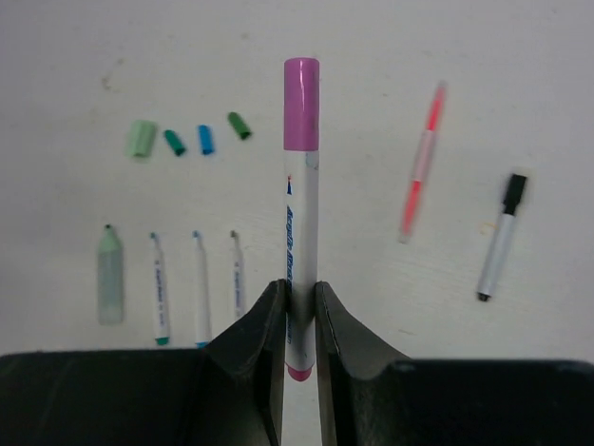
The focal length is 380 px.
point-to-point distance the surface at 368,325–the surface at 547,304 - 0.137 metres
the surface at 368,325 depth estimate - 0.308 metres
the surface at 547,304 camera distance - 0.277 metres
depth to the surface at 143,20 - 0.467 metres
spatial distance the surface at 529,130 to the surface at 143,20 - 0.452 metres
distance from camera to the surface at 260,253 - 0.349 metres
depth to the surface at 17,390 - 0.032 metres
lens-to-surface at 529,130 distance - 0.311 metres
